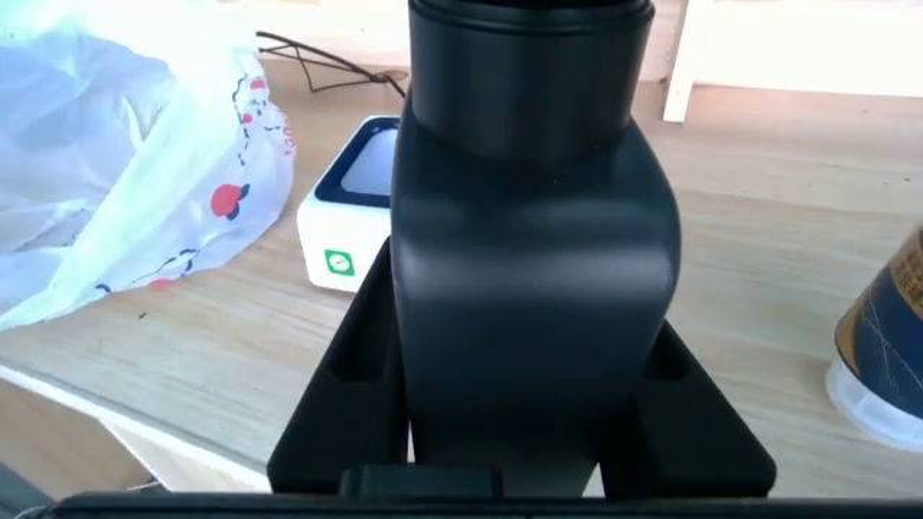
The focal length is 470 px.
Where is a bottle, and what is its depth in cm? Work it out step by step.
Position in the image: (537, 216)
Opposite edges: (392, 247), (679, 247)
Span in pixels = 679 - 392 = 287 px
Actual span: about 3.7 cm
Depth = focal length * actual span / span in pixels = 470 * 3.7 / 287 = 6.1 cm
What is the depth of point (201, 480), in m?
0.256
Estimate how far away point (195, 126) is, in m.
0.278
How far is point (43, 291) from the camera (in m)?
0.234
